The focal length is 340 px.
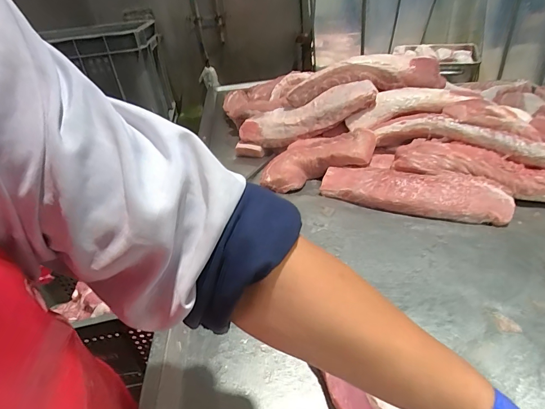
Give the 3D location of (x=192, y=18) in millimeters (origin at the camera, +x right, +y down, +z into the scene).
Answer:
(-527, -1231, 2232)

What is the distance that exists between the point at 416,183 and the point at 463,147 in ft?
0.602

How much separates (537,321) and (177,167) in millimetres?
605

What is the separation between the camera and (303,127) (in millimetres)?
1061

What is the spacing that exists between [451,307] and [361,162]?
45.5 cm

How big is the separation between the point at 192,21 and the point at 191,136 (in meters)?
2.359

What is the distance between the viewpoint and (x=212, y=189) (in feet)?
0.769

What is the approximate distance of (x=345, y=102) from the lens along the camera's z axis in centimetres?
99.4

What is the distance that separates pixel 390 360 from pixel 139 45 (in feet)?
2.701

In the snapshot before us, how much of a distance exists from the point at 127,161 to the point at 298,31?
8.723ft

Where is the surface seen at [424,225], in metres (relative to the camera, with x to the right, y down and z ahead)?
(0.348, 0.047, 0.772)

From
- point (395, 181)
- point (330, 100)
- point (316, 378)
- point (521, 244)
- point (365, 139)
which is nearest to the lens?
point (316, 378)

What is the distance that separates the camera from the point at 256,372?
0.496 m

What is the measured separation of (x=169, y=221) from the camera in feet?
0.711

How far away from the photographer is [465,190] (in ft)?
2.540

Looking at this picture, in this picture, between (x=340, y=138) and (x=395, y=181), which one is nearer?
(x=395, y=181)

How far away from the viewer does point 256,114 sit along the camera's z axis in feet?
3.918

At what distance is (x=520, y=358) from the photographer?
19.01 inches

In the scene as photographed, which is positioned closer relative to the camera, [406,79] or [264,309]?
[264,309]

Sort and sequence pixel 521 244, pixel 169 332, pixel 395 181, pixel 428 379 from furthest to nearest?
pixel 395 181, pixel 521 244, pixel 169 332, pixel 428 379

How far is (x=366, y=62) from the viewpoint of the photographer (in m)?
1.015

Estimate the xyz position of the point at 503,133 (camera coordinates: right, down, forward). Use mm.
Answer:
(576, -177, 840)
